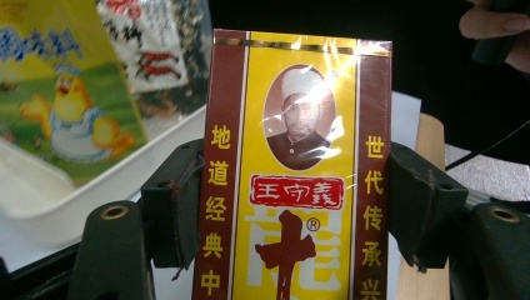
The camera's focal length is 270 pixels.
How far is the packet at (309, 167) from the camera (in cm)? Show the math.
True size ≈ 5.0 cm
Edge pixels: (205, 164), (386, 170)
Size in the image = sqrt((386 - 205)^2 + (170 - 164)^2) = 181 px
Depth = focal length * true size / size in the image = 270 * 5.0 / 181 = 7.5 cm
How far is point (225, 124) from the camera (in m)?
0.078
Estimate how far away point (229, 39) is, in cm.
7.9
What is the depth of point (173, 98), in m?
0.278
